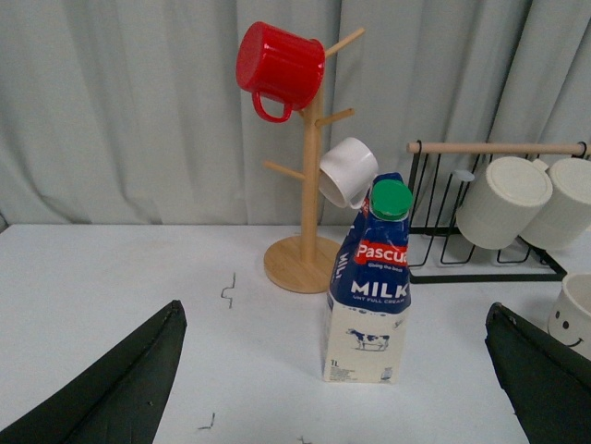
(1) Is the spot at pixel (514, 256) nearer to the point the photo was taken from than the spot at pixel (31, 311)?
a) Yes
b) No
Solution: b) No
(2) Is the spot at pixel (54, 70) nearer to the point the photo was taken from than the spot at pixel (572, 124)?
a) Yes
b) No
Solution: a) Yes
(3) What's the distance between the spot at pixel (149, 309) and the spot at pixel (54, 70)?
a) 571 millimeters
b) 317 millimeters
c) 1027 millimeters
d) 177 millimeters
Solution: b) 317 millimeters
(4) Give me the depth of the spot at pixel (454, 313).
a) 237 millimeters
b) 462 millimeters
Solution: b) 462 millimeters
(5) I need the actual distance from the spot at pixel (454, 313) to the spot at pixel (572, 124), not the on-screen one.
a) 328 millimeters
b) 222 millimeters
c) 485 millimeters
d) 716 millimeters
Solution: a) 328 millimeters
